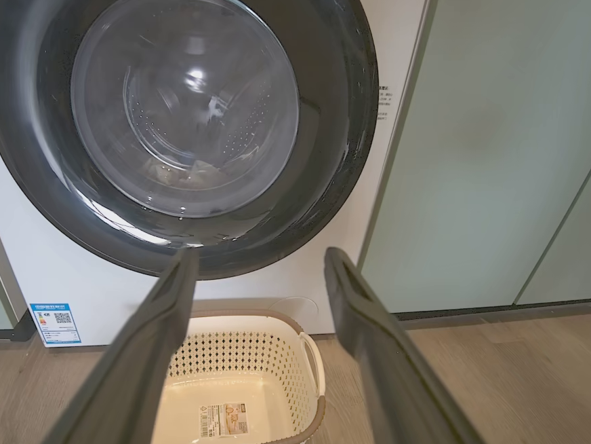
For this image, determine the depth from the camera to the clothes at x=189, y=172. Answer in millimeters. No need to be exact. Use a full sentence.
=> The distance from the camera to the clothes at x=189, y=172 is 476 mm.
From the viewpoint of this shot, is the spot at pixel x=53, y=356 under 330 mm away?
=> No
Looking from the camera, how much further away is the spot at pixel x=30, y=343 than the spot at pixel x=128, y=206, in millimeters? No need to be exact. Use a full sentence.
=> From the camera, the spot at pixel x=30, y=343 is more distant than the spot at pixel x=128, y=206 by 153 mm.
